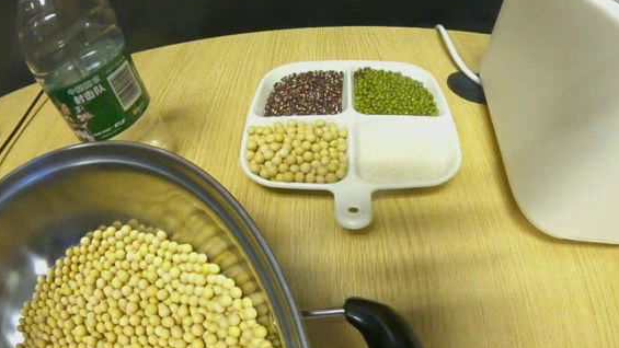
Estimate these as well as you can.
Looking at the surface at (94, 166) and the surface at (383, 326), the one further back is the surface at (94, 166).
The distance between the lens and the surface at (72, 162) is 17.1 centimetres.
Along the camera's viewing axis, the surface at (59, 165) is 16.8 centimetres out.
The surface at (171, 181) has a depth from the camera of 16.1 centimetres.
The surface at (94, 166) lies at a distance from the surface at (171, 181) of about 5.5 centimetres.
